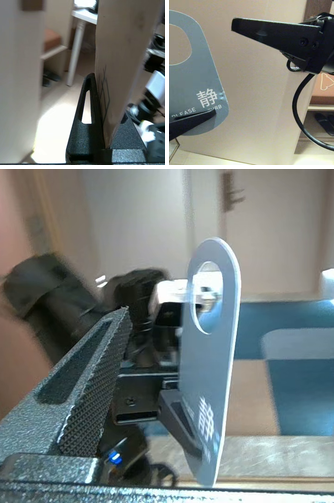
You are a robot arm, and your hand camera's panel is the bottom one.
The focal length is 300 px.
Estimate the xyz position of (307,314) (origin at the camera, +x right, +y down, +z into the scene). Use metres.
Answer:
(1.228, -0.189, 2.469)

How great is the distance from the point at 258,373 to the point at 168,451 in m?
0.784

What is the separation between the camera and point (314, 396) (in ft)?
5.097

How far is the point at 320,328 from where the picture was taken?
221.9cm

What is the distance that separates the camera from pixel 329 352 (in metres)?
1.909

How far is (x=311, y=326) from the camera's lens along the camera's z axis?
2.273 meters

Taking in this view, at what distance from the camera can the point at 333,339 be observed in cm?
204.5

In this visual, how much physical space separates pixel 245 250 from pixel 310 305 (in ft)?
2.618

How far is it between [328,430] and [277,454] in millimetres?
298

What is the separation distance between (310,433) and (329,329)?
3.787ft

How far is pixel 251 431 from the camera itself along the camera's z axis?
1.406 metres

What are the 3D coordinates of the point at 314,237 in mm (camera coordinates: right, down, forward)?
(1369, -922, 2627)

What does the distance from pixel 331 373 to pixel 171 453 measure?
1070 mm

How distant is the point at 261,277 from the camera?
2837 millimetres

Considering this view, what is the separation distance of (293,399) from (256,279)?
1579mm

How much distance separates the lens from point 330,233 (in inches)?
101.35

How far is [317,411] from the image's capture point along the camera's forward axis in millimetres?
1449

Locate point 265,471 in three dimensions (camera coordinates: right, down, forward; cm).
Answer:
(40.3, 55.9, 118.8)
